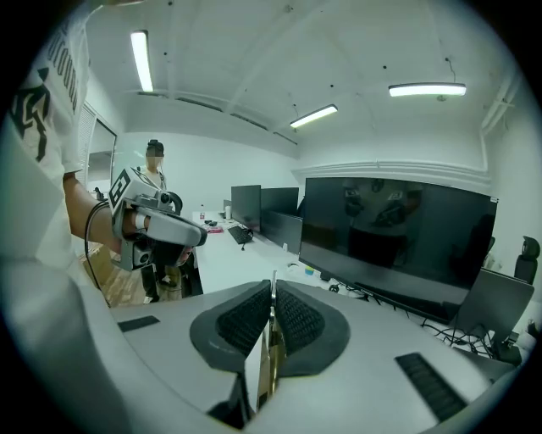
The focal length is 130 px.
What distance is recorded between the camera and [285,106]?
2.745 metres

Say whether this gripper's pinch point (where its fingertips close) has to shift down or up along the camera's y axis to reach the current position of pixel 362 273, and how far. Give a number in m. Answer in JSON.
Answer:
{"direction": "down", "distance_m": 0.133}

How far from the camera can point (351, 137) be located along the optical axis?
2.863 meters

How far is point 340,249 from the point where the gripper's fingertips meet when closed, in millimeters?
398

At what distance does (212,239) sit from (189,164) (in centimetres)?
256.7

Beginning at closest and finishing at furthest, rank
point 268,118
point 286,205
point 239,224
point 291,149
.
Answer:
point 286,205
point 239,224
point 268,118
point 291,149

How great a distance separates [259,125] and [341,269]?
14.590ft

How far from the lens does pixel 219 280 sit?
0.535 meters

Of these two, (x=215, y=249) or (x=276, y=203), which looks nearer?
(x=215, y=249)

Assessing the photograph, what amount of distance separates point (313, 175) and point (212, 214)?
3.380 m

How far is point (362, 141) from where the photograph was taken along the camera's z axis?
8.621 feet

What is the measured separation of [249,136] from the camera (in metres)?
3.384

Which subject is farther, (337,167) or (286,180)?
(286,180)

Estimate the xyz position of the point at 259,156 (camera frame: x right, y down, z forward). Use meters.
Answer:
(-0.406, -1.829, 3.617)

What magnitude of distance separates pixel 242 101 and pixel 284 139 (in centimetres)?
196.0

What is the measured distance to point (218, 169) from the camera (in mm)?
2990

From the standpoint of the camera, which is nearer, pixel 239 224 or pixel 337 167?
pixel 239 224

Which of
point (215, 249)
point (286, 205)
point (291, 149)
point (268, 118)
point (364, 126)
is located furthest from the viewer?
point (291, 149)

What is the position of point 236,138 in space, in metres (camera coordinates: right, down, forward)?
(-1.018, -2.201, 3.178)

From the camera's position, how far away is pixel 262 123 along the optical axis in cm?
354.2

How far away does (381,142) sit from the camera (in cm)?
226.2

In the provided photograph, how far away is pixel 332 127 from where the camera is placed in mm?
3219

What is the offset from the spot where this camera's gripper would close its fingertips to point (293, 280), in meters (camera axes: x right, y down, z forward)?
(0.105, 0.251, 0.470)

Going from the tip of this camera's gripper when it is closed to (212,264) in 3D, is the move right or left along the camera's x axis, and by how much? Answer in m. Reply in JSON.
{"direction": "left", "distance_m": 0.333}

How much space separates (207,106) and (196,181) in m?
2.195

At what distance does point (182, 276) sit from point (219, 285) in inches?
19.93

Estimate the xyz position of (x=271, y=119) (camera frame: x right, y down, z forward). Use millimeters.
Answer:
(-51, -3023, 3373)
